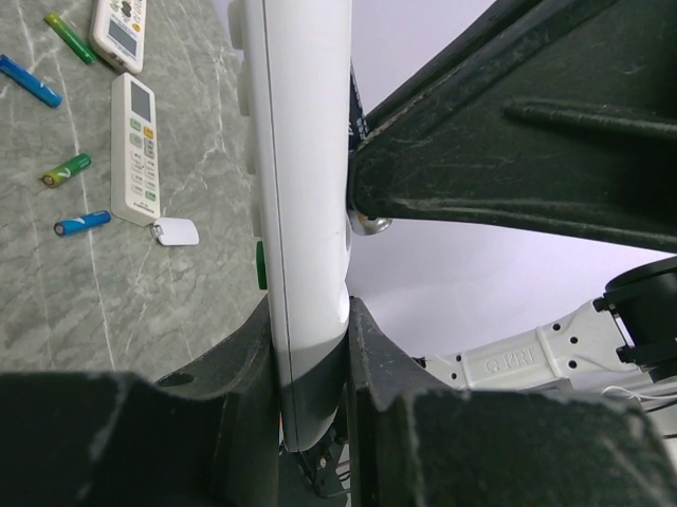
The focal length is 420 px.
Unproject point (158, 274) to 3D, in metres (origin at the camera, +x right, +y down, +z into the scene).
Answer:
(-0.156, 0.016, 0.359)

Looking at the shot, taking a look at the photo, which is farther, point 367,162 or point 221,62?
point 221,62

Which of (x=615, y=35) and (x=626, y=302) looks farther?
(x=626, y=302)

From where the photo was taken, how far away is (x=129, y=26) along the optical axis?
0.408 m

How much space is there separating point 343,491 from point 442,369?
19.0 centimetres

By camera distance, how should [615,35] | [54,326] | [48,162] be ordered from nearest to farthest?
[615,35] < [54,326] < [48,162]

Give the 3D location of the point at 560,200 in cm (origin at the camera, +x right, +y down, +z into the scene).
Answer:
(4.7, -1.2, 8.8)

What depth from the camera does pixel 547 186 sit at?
0.086 m

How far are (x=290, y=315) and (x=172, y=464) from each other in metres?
0.053

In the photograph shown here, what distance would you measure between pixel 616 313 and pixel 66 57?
53.3cm

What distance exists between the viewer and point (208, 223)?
17.78 inches

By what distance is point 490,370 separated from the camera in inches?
16.38

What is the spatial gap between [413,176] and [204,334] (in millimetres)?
345

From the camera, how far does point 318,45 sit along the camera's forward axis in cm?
6.4

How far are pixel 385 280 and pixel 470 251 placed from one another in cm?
16.0

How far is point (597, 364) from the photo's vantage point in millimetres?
365

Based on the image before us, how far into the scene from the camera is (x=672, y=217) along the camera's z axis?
0.285ft

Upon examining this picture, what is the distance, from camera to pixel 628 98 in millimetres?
79

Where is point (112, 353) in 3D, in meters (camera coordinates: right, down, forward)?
(-0.160, 0.069, 0.293)

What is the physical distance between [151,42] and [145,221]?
0.833 ft

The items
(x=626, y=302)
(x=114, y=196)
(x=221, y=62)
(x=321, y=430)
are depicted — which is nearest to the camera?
(x=321, y=430)

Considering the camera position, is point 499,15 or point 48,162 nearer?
point 499,15

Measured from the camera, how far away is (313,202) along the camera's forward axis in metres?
0.079
